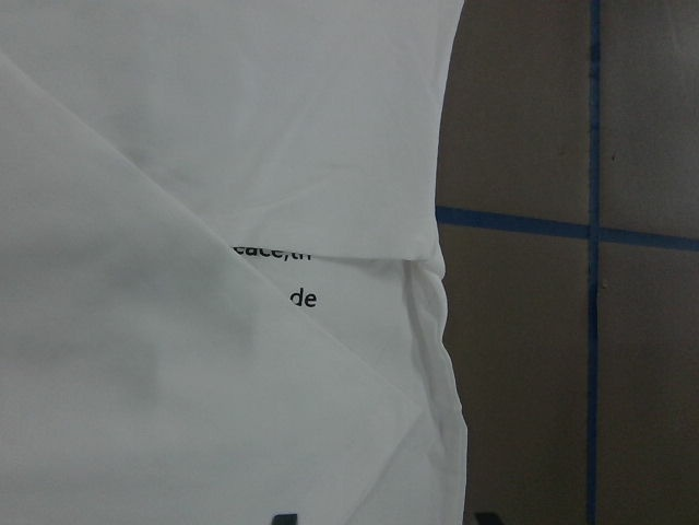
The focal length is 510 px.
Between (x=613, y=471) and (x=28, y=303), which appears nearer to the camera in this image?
(x=28, y=303)

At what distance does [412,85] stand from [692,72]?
0.296m

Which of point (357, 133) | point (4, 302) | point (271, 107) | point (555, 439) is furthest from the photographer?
point (555, 439)

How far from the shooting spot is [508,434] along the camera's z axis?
31.0 centimetres

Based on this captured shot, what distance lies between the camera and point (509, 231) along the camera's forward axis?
315mm

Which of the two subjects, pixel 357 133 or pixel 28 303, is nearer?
pixel 28 303

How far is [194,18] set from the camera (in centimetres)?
22.4

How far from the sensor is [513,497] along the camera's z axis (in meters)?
0.310

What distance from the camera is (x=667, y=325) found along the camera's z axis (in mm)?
396

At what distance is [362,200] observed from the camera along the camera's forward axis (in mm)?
260

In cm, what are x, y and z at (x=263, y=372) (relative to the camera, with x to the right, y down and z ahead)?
(-4.0, 4.9, 23.3)

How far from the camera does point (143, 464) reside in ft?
0.682

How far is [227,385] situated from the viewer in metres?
0.225

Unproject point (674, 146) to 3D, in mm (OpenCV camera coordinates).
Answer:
(260, -96, 405)

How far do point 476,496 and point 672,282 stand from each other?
240 millimetres

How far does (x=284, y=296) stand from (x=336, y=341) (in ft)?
0.117

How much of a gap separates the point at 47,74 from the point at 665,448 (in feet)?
1.519

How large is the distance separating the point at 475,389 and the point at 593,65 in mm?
243

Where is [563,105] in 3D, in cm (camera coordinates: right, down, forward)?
(14.3, -10.7, 34.1)

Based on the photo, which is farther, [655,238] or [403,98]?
[655,238]

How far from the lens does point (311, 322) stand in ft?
0.807

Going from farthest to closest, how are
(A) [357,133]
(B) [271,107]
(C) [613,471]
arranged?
(C) [613,471], (A) [357,133], (B) [271,107]

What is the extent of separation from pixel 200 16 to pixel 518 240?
0.217 meters
